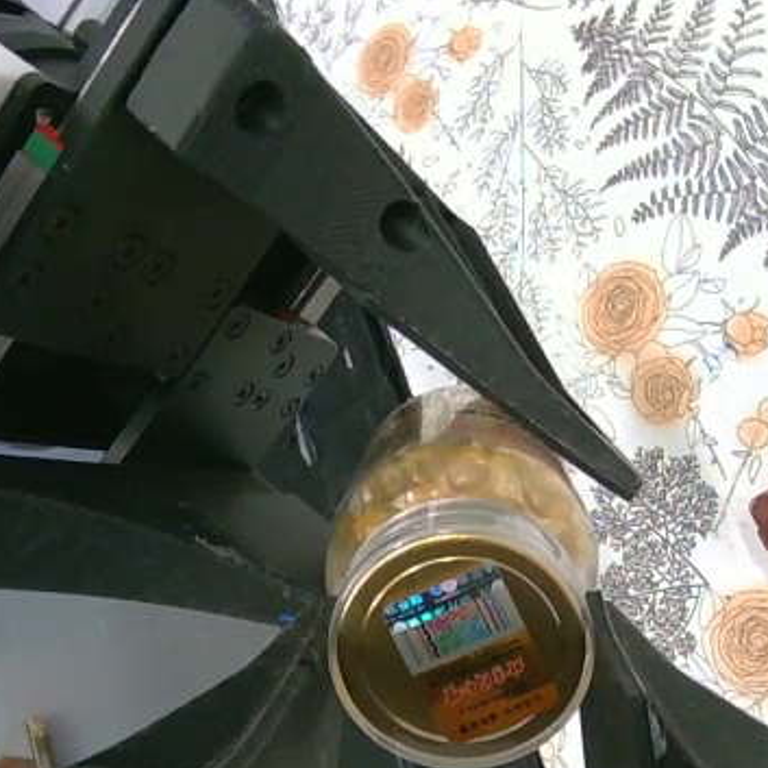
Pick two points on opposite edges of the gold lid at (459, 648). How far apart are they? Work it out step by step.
Actual size ~ 3.6 cm
Opposite edges: (445, 534), (474, 765)
Size in the image = sqrt((474 - 445)**2 + (765 - 534)**2) = 233 px
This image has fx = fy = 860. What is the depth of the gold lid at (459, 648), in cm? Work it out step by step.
Depth = focal length * actual size / size in the image = 860 * 3.6 / 233 = 13.3 cm
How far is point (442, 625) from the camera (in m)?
0.12
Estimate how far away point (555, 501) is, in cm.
14.9
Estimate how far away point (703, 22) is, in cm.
34.5
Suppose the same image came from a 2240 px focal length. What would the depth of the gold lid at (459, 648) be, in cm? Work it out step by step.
Depth = focal length * actual size / size in the image = 2240 * 3.6 / 233 = 34.6 cm
